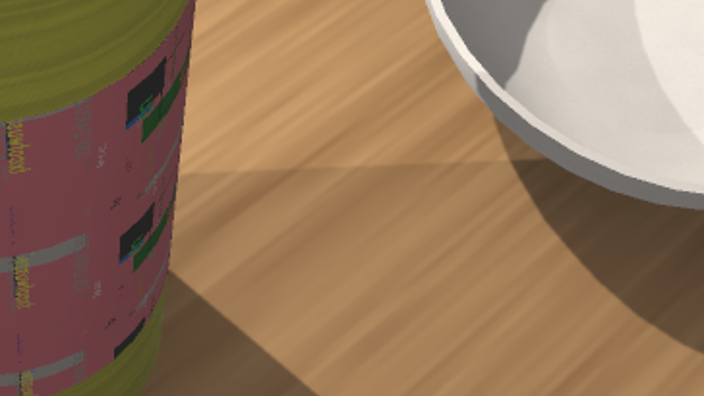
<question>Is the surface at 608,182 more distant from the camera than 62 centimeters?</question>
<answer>No</answer>
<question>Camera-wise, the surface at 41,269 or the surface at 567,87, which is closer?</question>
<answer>surface at 41,269</answer>
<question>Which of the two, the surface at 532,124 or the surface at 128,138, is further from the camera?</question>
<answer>surface at 532,124</answer>
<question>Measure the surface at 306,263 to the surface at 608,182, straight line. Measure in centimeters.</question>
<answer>8.8</answer>
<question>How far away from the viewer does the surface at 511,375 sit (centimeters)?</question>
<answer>45.4</answer>
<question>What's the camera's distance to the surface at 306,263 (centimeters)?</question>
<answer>46.4</answer>
